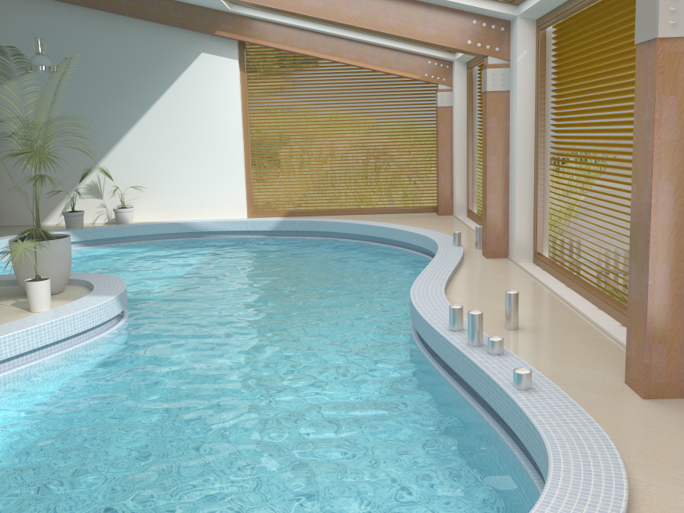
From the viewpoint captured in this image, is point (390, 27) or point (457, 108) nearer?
point (390, 27)

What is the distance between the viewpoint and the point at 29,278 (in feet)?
25.3

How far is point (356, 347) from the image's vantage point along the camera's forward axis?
6478 mm

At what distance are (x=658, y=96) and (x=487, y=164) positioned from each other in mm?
5062

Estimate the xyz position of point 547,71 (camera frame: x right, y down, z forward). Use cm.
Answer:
(252, -227, 855)

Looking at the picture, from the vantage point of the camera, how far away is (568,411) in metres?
4.05

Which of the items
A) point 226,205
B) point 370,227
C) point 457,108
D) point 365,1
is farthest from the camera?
point 226,205

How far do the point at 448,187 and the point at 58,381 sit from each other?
982cm

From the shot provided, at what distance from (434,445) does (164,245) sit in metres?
9.59

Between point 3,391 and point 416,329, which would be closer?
point 3,391

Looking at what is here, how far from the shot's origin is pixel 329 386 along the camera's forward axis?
551 centimetres

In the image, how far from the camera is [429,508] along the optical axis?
3693 mm

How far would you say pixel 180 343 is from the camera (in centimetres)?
679

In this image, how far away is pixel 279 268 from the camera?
1046 cm

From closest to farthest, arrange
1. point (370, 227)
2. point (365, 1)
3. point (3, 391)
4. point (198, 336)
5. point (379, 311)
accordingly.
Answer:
point (3, 391) < point (198, 336) < point (379, 311) < point (365, 1) < point (370, 227)

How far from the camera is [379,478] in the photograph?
4024 millimetres

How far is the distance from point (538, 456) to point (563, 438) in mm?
203

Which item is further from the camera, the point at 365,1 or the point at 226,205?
the point at 226,205

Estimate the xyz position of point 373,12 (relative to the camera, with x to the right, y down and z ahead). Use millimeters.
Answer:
(404, -3104, 8820)

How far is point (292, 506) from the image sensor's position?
3.75 meters

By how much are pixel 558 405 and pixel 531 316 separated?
2334 mm

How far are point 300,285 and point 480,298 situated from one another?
289 cm

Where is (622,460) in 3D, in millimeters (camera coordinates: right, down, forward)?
(1373, 1000, 3444)
